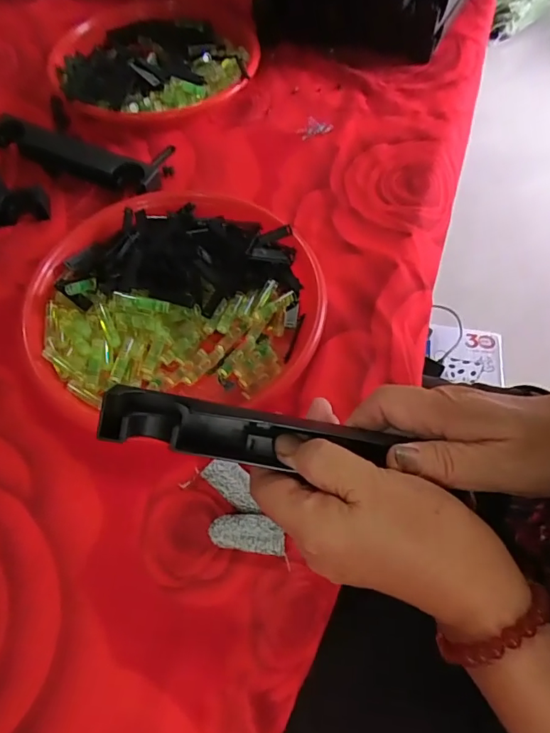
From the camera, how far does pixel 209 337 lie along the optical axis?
42.4 centimetres

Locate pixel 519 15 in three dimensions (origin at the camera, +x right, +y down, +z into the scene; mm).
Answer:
(890, -1280, 1831)

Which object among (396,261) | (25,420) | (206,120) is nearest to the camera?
(25,420)

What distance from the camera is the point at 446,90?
2.037 feet

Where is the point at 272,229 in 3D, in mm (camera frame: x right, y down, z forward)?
(-2, -128, 458)

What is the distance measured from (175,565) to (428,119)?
555mm

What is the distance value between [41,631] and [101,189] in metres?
0.406

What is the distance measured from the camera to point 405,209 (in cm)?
50.8

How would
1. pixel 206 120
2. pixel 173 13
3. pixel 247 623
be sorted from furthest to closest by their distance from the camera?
pixel 173 13, pixel 206 120, pixel 247 623

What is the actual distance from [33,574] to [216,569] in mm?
128

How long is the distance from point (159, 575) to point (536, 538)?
0.250 metres

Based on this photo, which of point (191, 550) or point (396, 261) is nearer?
point (191, 550)

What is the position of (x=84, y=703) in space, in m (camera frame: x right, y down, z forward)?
(-0.120, 0.213, 0.306)

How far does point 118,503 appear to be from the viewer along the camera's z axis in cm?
35.8

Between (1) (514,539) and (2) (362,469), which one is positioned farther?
(1) (514,539)

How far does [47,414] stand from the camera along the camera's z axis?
0.395m

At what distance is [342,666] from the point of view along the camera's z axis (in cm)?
41.9

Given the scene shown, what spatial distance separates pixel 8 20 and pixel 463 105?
1.934 ft

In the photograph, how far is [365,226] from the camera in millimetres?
497

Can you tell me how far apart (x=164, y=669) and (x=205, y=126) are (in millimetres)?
524

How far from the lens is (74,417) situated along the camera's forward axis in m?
0.391

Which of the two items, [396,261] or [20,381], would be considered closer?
[20,381]

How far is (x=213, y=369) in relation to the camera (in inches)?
16.32
